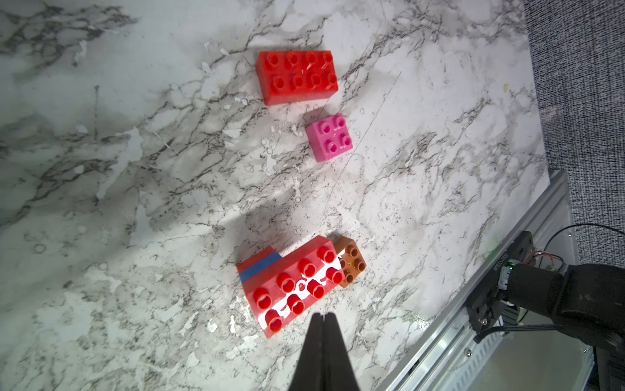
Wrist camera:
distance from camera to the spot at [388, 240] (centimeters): 25
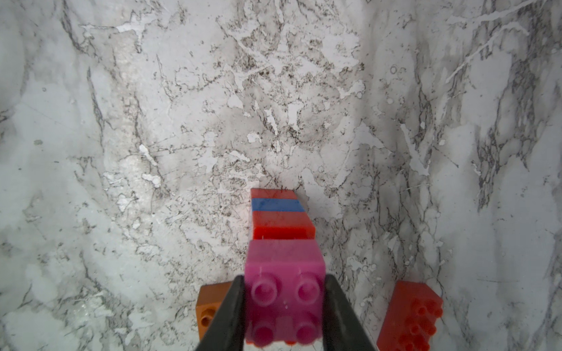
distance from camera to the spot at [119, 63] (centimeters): 14
